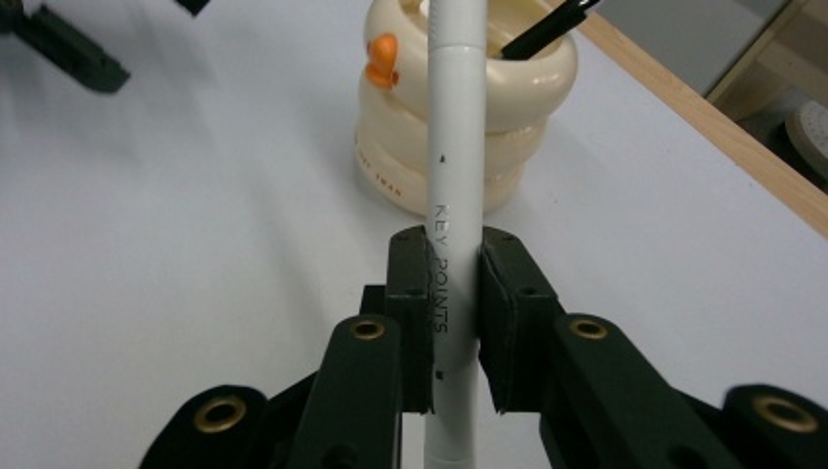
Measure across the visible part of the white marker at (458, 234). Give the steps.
Real span ≈ 1.2 cm
Opposite edges: (428, 234), (481, 234)
Span in the image = 481 − 428 = 53 px
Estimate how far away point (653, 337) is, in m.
0.227
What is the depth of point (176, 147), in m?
0.243
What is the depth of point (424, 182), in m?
0.217
